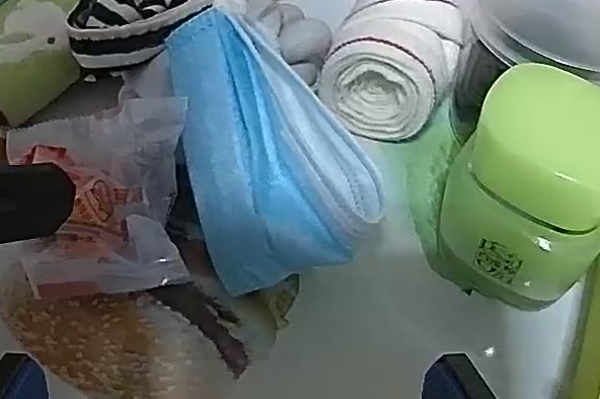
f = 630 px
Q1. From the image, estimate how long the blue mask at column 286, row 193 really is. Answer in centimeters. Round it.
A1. Roughly 8 centimeters.

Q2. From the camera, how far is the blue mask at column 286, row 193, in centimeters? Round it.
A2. Roughly 17 centimeters.

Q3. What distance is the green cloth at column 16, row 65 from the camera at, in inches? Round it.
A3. Roughly 9 inches.

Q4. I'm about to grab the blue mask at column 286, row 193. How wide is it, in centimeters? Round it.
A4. Roughly 4 centimeters.

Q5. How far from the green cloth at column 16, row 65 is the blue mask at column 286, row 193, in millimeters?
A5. Roughly 130 millimeters.

